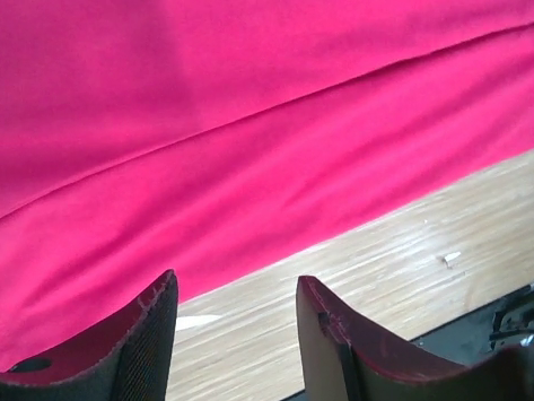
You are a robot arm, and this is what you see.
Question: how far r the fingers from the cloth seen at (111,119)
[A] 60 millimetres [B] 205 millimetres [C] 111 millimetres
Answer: C

